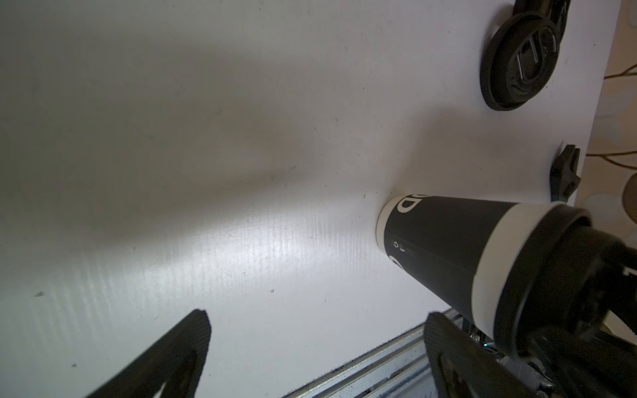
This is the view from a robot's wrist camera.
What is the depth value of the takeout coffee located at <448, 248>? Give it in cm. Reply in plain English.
I'd say 14.1 cm.

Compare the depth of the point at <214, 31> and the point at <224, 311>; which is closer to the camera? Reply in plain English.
Pretty sure it's the point at <214, 31>.

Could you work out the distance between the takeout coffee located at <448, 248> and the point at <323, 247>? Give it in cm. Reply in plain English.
They're about 9.3 cm apart.

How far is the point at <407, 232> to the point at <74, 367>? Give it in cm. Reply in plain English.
That's roughly 22.5 cm.

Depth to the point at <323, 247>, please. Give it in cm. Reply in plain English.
19.0 cm from the camera.

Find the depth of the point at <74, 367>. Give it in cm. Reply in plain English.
It's about 12.7 cm away.

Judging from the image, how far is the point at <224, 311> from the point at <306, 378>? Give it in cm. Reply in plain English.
Roughly 10.9 cm.

